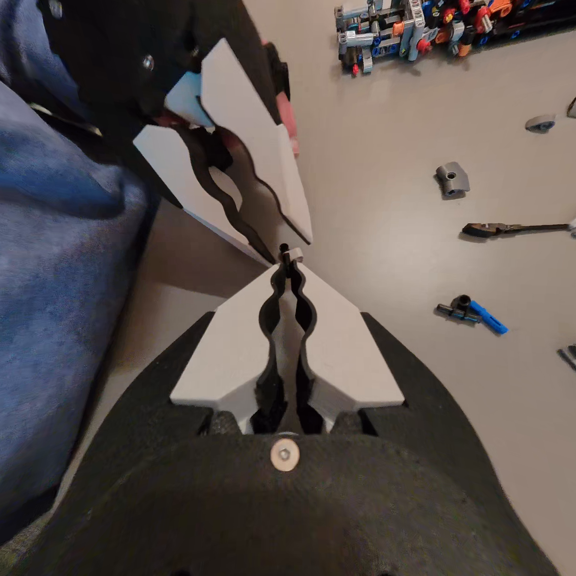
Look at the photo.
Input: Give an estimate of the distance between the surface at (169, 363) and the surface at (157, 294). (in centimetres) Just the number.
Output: 15.6
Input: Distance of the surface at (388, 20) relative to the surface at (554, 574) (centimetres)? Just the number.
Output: 36.8
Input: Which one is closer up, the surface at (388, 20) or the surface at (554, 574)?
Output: surface at (554, 574)
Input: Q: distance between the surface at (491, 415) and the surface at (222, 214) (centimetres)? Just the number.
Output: 19.0
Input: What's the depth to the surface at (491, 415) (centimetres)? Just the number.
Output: 13.5
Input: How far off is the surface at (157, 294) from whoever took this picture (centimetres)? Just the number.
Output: 20.8
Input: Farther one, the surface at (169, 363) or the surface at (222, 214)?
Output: surface at (222, 214)
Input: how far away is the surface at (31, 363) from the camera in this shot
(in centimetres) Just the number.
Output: 14.6
